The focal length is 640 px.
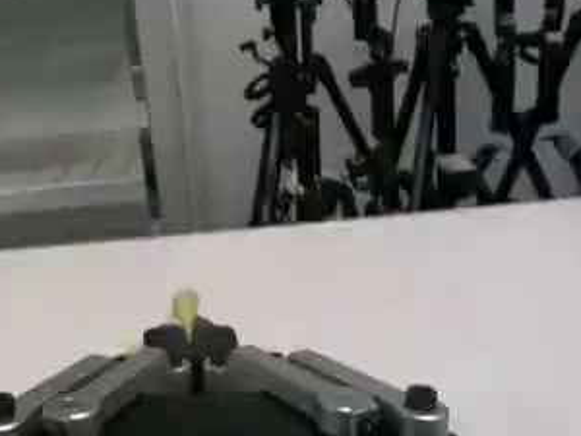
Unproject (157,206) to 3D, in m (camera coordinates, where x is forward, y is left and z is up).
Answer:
(0.967, 0.205, 0.018)

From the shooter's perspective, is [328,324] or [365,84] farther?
[365,84]

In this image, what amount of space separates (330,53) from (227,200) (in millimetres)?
431

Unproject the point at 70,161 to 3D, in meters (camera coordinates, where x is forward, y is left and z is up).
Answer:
(1.166, 0.417, 0.106)

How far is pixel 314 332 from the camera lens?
432mm

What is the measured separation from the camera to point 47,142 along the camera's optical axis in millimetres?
1324

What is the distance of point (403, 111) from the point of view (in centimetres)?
121.8

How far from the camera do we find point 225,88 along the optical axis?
154.2 cm

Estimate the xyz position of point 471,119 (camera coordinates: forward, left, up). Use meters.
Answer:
(1.413, -0.366, 0.206)

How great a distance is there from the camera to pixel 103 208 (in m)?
1.360

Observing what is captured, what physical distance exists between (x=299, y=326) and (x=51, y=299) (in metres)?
0.205

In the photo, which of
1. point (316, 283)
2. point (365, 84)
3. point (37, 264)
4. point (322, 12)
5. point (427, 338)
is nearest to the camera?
point (427, 338)

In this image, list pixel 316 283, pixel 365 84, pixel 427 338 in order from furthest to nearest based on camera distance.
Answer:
pixel 365 84, pixel 316 283, pixel 427 338

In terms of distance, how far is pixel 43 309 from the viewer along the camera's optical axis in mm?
479

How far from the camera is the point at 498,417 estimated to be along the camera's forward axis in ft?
1.140

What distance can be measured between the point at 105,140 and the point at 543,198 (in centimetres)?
85.5

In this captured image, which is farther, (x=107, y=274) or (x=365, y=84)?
(x=365, y=84)

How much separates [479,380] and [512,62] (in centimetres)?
101.4

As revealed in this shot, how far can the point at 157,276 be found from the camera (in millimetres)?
527

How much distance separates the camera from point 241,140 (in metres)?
1.576

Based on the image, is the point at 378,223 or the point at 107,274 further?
the point at 378,223

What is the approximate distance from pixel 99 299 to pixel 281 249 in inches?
6.47

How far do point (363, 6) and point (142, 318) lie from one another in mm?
805
